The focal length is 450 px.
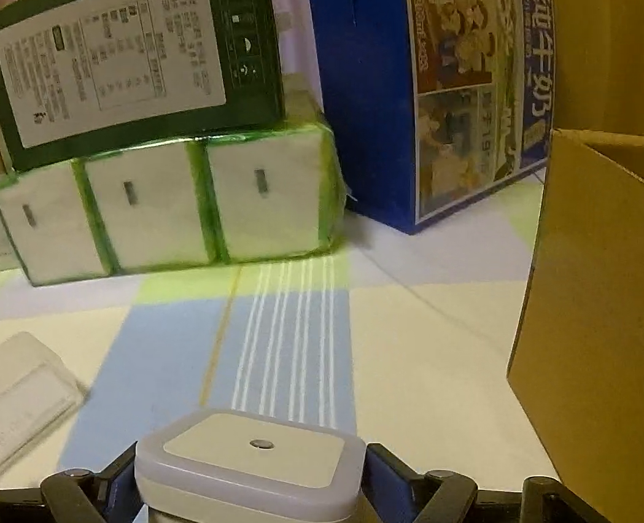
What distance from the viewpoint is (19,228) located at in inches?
11.71

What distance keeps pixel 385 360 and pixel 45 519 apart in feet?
0.63

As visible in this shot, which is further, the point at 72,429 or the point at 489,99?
the point at 489,99

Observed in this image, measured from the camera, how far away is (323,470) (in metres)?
0.10

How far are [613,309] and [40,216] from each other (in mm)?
348

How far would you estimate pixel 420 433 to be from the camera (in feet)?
0.65

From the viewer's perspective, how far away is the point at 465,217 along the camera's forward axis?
37.9 centimetres

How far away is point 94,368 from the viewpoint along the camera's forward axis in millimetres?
241

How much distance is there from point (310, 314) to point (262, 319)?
29 mm

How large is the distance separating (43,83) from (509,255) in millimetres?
349

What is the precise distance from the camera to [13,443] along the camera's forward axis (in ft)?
0.62

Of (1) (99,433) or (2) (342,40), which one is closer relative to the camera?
(1) (99,433)

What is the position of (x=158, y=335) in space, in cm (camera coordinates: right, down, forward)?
(-9.9, 4.4, 26.6)

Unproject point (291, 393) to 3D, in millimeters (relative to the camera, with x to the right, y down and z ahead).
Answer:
(-15, 65, 222)

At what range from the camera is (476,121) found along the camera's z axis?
364mm

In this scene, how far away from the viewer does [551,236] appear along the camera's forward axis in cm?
17.0

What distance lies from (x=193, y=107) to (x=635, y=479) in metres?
0.30

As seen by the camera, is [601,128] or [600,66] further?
[601,128]

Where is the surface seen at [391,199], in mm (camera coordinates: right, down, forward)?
(54, -49, 357)

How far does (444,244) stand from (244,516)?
0.28 m

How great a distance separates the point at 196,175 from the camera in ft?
0.97

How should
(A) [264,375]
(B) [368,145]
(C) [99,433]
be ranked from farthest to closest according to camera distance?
(B) [368,145]
(A) [264,375]
(C) [99,433]

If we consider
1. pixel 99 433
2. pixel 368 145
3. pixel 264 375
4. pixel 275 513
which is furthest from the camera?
pixel 368 145
